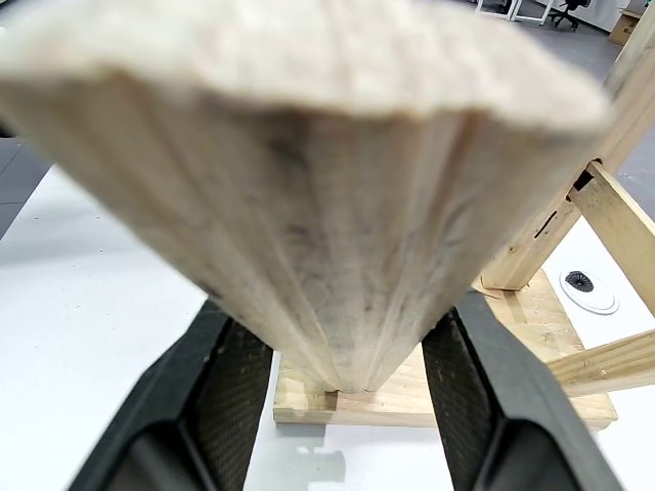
what is distance of the spot at pixel <302, 410> to the camera
Options: 40.9 centimeters | 4.4 centimeters | 19.5 centimeters | 9.3 centimeters
19.5 centimeters
Find the distance between the spot at pixel <567, 267> and the camera.
Options: 31.6 centimeters | 50.4 centimeters | 12.4 centimeters | 19.8 centimeters
31.6 centimeters
Compute the depth of the spot at pixel <60, 419> in camera coordinates.
Options: 20.6 centimeters | 38.2 centimeters
20.6 centimeters
How far is the spot at pixel <268, 285> from where the picture was taken?
Options: 3.1 centimeters | 5.3 centimeters
5.3 centimeters
